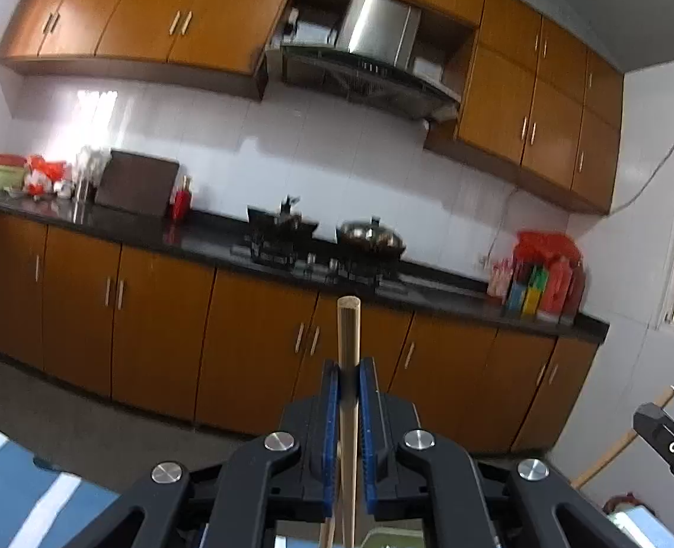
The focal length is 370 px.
Q: What distance is pixel 207,457 from the camera at (m)? Roughly is fine. Answer in a sentence.
A: By my estimate, pixel 207,457 is 1.2 meters from the camera.
Q: From the viewpoint of this shot, is pixel 117,226 under 0.6 meters away? Return a boolean.
A: false
Q: How long would a straight line from pixel 625,331 to pixel 145,450 be (m)? Roughly is fine. Answer in a sentence.
A: The distance from pixel 625,331 to pixel 145,450 is 2.3 meters.
Q: which is nearer, pixel 493,190 or pixel 625,331
Answer in a sentence.
A: Of the two, pixel 493,190 and pixel 625,331, the one nearest the camera is pixel 625,331.
